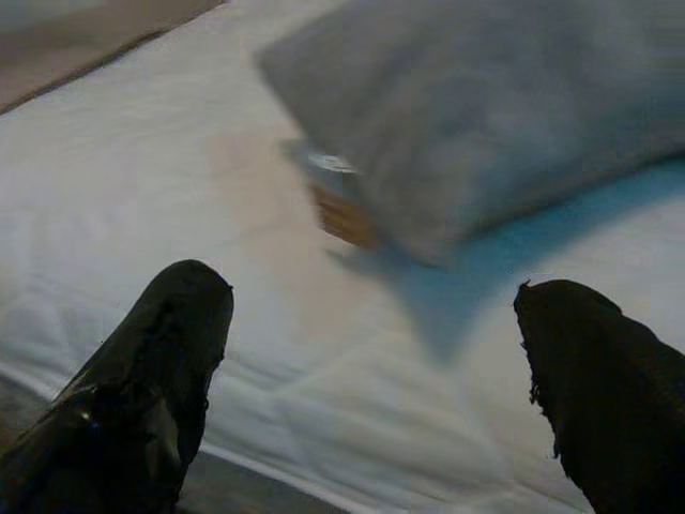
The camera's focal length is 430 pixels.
### Compute the depth of pixel column 308, row 345 in camera coordinates. Report lengths in cm.
approximately 26.7 cm

### Report the depth value at pixel column 21, row 268. Report lengths in cm.
approximately 34.3 cm

### Along the viewing direction, how far away is pixel column 596, row 247 in cm?
approximately 27.9 cm

### Out of pixel column 26, row 274 and pixel column 287, row 300, which is closer in?
pixel column 287, row 300

